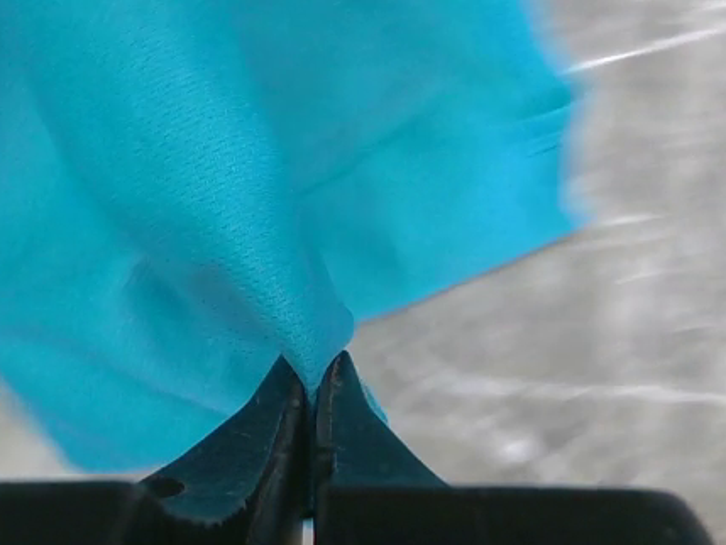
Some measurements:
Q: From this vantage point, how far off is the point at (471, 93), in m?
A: about 0.249m
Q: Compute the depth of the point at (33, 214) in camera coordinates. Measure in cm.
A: about 22.1cm
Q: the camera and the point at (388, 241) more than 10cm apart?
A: yep
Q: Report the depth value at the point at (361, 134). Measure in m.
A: about 0.244m
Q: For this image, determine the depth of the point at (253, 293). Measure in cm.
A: about 14.8cm
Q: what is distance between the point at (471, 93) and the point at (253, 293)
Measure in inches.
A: about 5.5in
